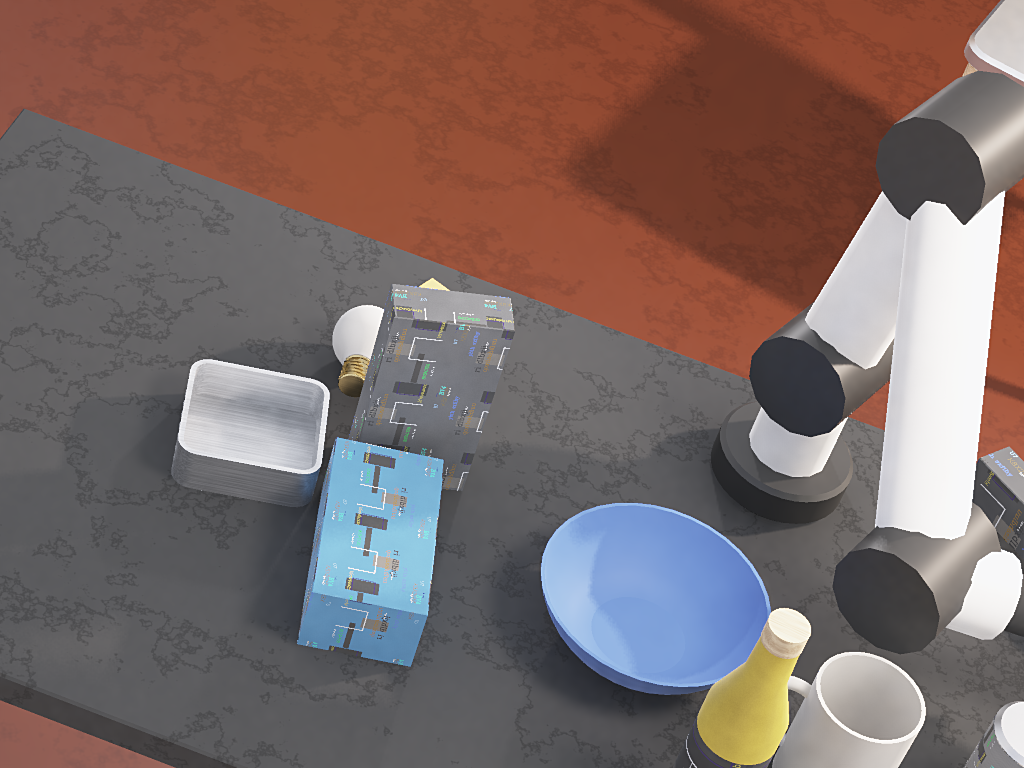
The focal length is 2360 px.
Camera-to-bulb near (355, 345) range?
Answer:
Along the camera's viewing axis, the bulb near (355, 345) is 6.4 ft out.
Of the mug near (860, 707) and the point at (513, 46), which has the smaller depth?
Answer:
When the mug near (860, 707) and the point at (513, 46) are compared by distance to the camera, the closer is the mug near (860, 707).
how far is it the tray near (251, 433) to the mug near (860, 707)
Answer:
The distance of the tray near (251, 433) from the mug near (860, 707) is about 1.7 ft.
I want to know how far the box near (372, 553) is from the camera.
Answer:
The distance from the camera to the box near (372, 553) is 5.8 ft.
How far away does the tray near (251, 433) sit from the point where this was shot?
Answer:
The camera sees the tray near (251, 433) at a depth of 6.3 ft.
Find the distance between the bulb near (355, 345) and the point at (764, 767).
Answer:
As the crow flies, the bulb near (355, 345) to the point at (764, 767) is 1.7 ft.
